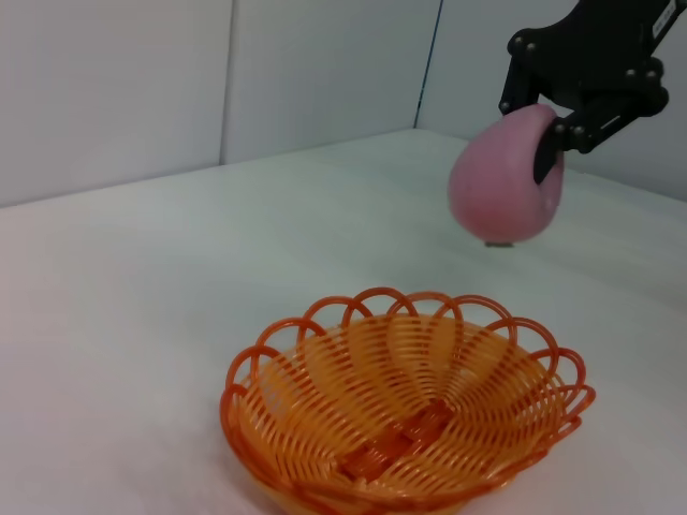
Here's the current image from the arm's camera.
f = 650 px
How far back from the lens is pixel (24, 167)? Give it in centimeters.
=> Depth: 44.8 cm.
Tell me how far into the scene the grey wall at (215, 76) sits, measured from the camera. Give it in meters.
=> Somewhere near 0.550 m.
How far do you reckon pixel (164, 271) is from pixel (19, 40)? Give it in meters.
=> Just about 0.173 m.
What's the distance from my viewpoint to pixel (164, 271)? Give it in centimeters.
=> I'd estimate 39.7 cm.
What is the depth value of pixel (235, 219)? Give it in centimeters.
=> Looks like 49.1 cm.
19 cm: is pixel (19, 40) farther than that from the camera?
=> Yes.
